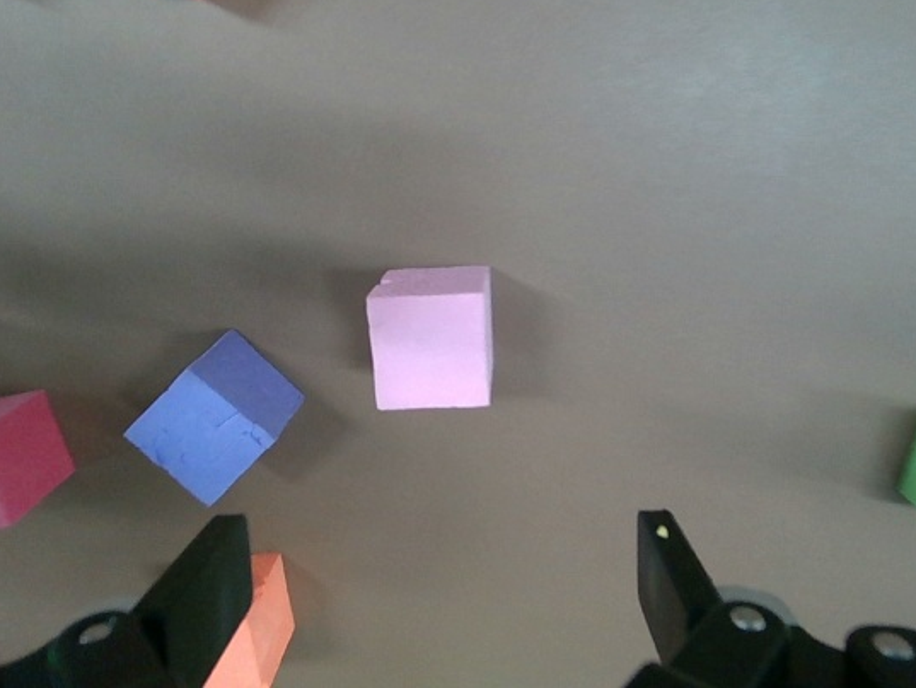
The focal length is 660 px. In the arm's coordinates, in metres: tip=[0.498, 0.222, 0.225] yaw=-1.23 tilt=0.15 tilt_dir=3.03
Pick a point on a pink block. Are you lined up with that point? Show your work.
Pink block: at (429, 316)
Spot straight below the gripper: (486, 314)
Error right in the image ≈ -0.028 m
Error up in the image ≈ -0.002 m
Image right, in the arm's axes = (cos(yaw), sin(yaw)) = (cos(-1.23), sin(-1.23)) = (0.334, -0.942)
Image up, in the arm's axes = (-sin(yaw), cos(yaw)) = (0.942, 0.334)
Move = error right * image right + error up * image up = -0.028 * (0.334, -0.942) + (-0.002) * (0.942, 0.334) = (-0.011, 0.026) m
New position = tip + move = (0.498, 0.222) + (-0.011, 0.026) = (0.487, 0.248) m
Distance to move = sqrt((-0.011)^2 + 0.026^2) = 0.028 m
Lined up (within 0.02 m)? 0.028 >= 0.02, so no
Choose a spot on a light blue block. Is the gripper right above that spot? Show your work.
Light blue block: at (229, 407)
Spot straight below the gripper: (486, 314)
Error right in the image ≈ -0.138 m
Error up in the image ≈ -0.054 m
Image right, in the arm's axes = (cos(yaw), sin(yaw)) = (cos(-1.23), sin(-1.23)) = (0.334, -0.942)
Image up, in the arm's axes = (-sin(yaw), cos(yaw)) = (0.942, 0.334)
Move = error right * image right + error up * image up = -0.138 * (0.334, -0.942) + (-0.054) * (0.942, 0.334) = (-0.097, 0.112) m
New position = tip + move = (0.498, 0.222) + (-0.097, 0.112) = (0.401, 0.334) m
Distance to move = sqrt((-0.097)^2 + 0.112^2) = 0.148 m
Lined up (within 0.02 m)? 0.148 >= 0.02, so no
